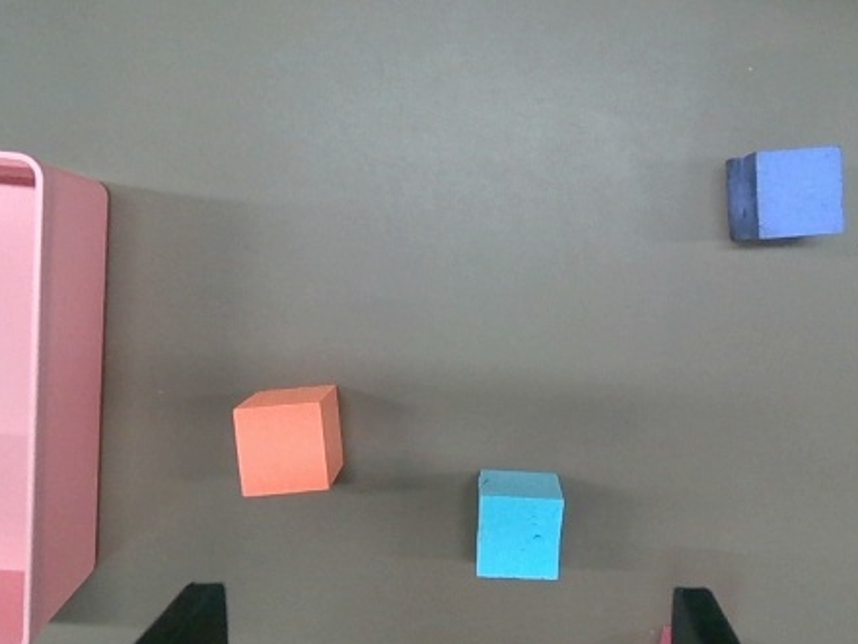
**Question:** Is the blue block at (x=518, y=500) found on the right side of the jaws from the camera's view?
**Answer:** Yes.

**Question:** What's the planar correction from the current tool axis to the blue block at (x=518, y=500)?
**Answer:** Right: 0.022 meters, down: 0.094 meters.

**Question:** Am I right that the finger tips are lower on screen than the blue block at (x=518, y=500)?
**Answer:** Yes.

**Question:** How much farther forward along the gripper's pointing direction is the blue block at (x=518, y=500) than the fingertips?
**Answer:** About 0.351 meters.

